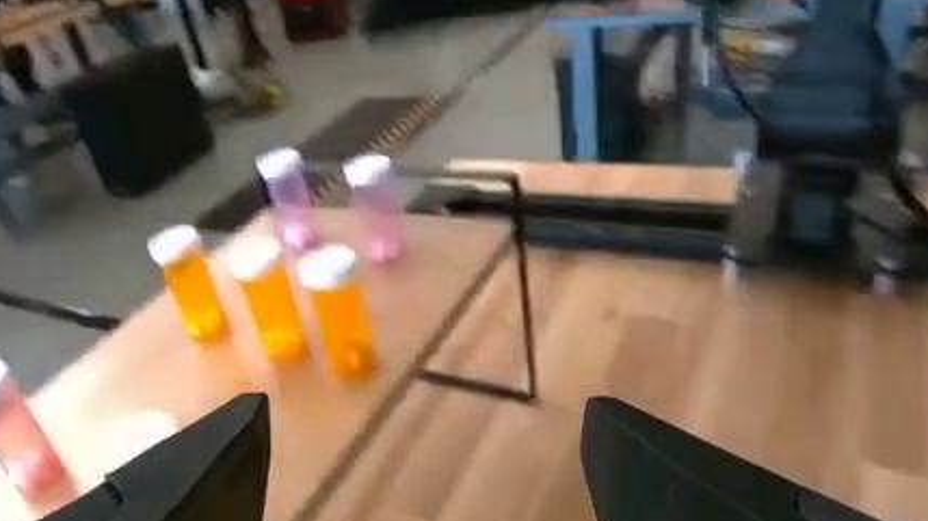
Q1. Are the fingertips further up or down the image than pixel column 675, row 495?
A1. up

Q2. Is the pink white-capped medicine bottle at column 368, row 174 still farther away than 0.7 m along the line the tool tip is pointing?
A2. no

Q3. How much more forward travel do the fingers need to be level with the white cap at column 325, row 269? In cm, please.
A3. 20.8 cm

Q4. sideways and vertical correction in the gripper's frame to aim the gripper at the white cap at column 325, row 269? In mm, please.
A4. left by 34 mm / down by 36 mm

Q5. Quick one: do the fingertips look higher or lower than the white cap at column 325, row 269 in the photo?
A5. lower

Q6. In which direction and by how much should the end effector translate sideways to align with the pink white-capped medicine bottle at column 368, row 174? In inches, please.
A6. left by 0.6 in

